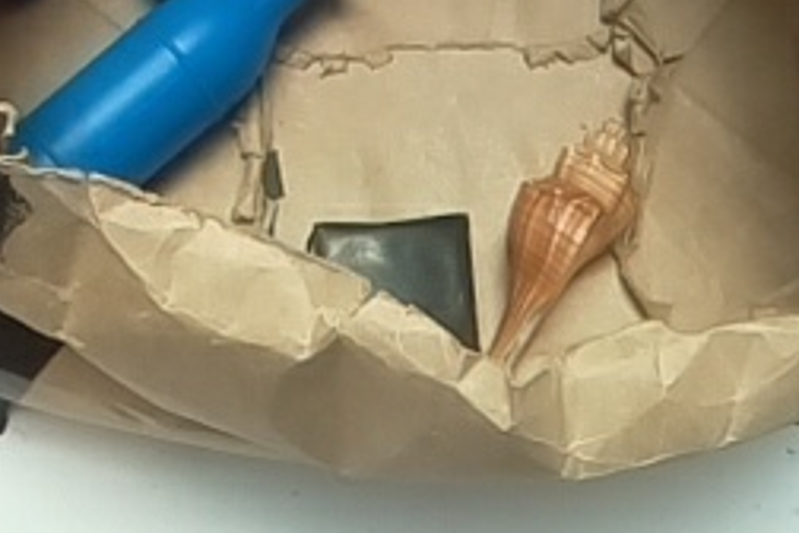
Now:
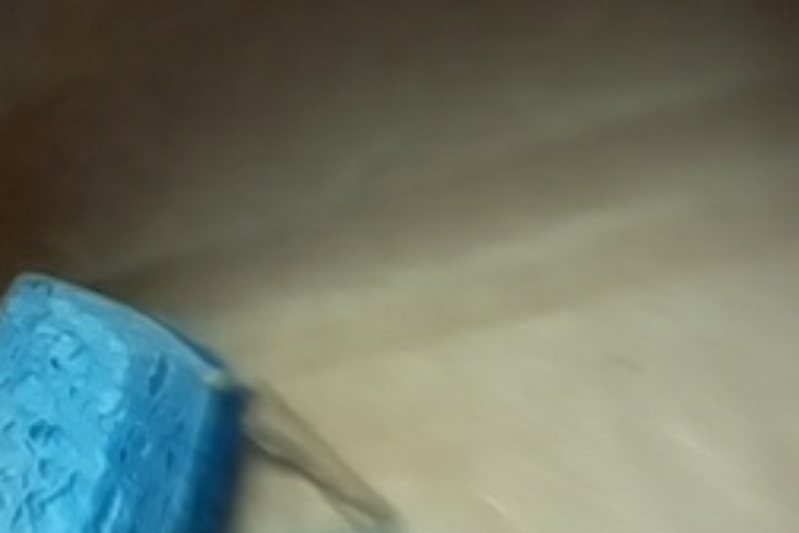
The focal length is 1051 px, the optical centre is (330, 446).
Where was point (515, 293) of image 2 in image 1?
out of view
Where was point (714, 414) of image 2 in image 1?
out of view
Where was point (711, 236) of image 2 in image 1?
out of view
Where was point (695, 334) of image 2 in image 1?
out of view
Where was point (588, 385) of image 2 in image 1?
out of view
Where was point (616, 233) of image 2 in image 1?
out of view
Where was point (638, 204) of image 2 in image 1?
out of view
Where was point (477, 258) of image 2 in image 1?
out of view
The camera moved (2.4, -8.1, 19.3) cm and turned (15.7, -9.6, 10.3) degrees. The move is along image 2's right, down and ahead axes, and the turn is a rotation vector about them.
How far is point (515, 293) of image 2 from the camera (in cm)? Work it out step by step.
In image 1: out of view, so can't triangulate
Estimated depth ≈ 14.7 cm
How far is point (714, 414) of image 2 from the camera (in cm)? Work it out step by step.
In image 1: out of view, so can't triangulate
Estimated depth ≈ 13.8 cm
